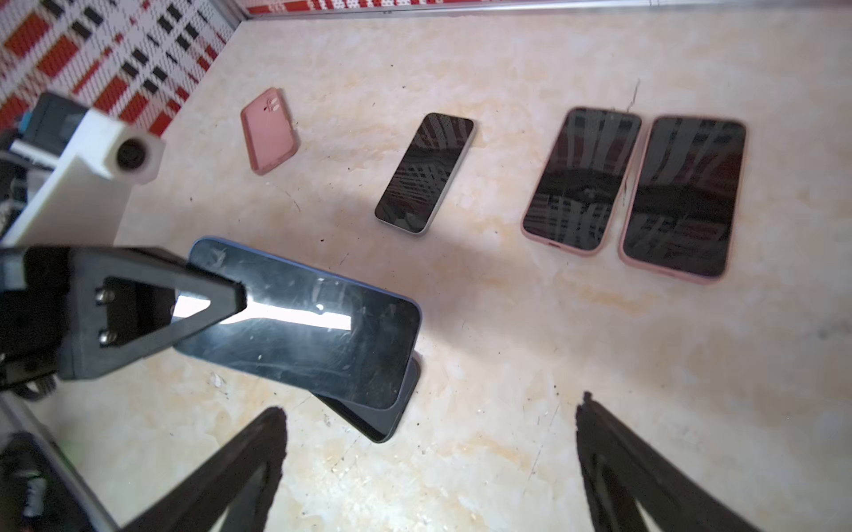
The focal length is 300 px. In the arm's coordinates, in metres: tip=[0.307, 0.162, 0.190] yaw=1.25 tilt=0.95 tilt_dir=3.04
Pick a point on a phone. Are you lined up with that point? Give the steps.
Phone: at (418, 185)
Spot straight below the gripper: (489, 419)
Offset right in the image ≈ -0.057 m
Offset up in the image ≈ 0.223 m
Image right, in the arm's axes = (cos(yaw), sin(yaw)) = (cos(1.25), sin(1.25)) = (0.315, 0.949)
Image up, in the arm's axes = (-sin(yaw), cos(yaw)) = (-0.949, 0.315)
Move = offset right × image right + offset up × image up = -0.057 × (0.315, 0.949) + 0.223 × (-0.949, 0.315) = (-0.230, 0.016) m
Goal = tip + move = (0.307, 0.162) + (-0.230, 0.016) = (0.077, 0.178) m
Length of the move = √((-0.230)² + 0.016²) = 0.231 m
Lined up (within 0.02 m)? 0.231 ≥ 0.02, so no
